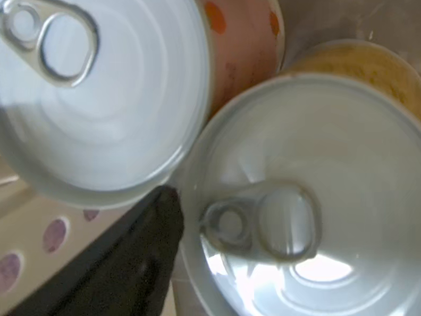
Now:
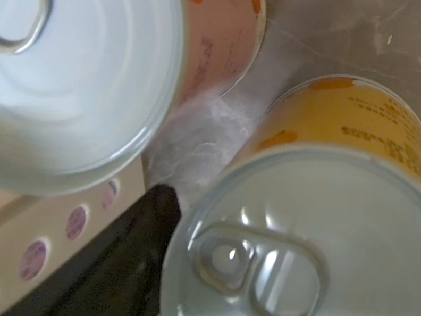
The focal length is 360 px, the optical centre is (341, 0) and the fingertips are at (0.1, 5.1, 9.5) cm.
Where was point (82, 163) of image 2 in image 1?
[127, 180]
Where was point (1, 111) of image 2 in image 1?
[61, 136]
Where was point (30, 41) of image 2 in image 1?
[83, 75]
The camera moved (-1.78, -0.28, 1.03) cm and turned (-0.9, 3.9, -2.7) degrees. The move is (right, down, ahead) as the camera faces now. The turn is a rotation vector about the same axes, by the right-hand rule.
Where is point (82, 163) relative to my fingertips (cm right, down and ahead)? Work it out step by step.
Match in image 1: (127, 180)
Lens distortion: small
With the camera's turn undone = (127, 180) rotated by (0.9, -3.9, 2.7) degrees = (86, 170)
Parallax in y = 170 - 163 = 7 px, too small to triangulate
Estimated depth ~ 9.0 cm
Right of the camera ~ -6.5 cm
Down from the camera ~ 3.8 cm
Offset = (right, down, depth) - fingertips = (-6.5, 3.8, 9.0) - (0.1, 5.1, 9.5) = (-6.6, -1.3, -0.5) cm
If I closed now, would that point be between the fingertips? no
